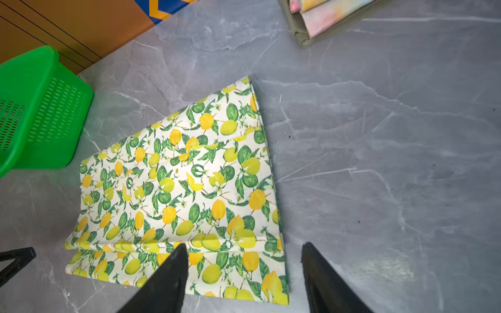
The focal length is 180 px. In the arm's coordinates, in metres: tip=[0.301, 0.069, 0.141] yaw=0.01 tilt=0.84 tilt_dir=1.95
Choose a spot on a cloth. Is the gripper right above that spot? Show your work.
Cloth: at (180, 184)
Going straight down, the gripper lands at: (282, 229)
Offset right in the picture ≈ -0.146 m
Offset up in the picture ≈ 0.055 m
Picture right, in the arm's axes = (cos(yaw), sin(yaw)) = (cos(0.01), sin(0.01)) = (1.000, 0.010)
Picture up, in the arm's axes = (-sin(yaw), cos(yaw)) = (-0.010, 1.000)
Move = offset right × picture right + offset up × picture up = -0.146 × (1.000, 0.010) + 0.055 × (-0.010, 1.000) = (-0.147, 0.054) m
Target = tip + move = (0.301, 0.069) + (-0.147, 0.054) = (0.154, 0.123) m
Length of the move = √((-0.147)² + 0.054²) = 0.157 m
Lined up (within 0.02 m)? 0.157 ≥ 0.02, so no
